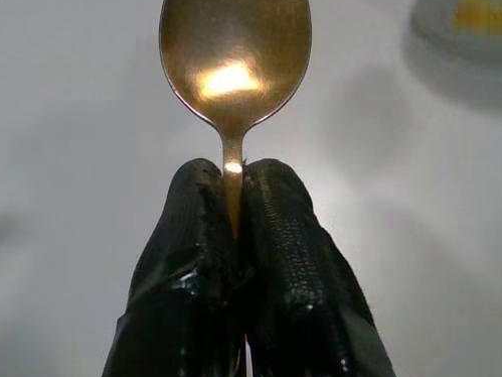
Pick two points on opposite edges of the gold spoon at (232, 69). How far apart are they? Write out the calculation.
Actual size ~ 4.1 cm
Opposite edges: (161, 40), (290, 94)
Size in the image = sqrt((290 - 161)**2 + (94 - 40)**2) = 140 px
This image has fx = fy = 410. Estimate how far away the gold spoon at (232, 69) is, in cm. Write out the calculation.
Depth = focal length * actual size / size in the image = 410 * 4.1 / 140 = 12.0 cm
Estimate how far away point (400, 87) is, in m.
0.204
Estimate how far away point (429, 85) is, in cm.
20.2
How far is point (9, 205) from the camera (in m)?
0.186
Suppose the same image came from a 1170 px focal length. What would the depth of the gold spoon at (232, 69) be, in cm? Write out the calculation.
Depth = focal length * actual size / size in the image = 1170 * 4.1 / 140 = 34.3 cm
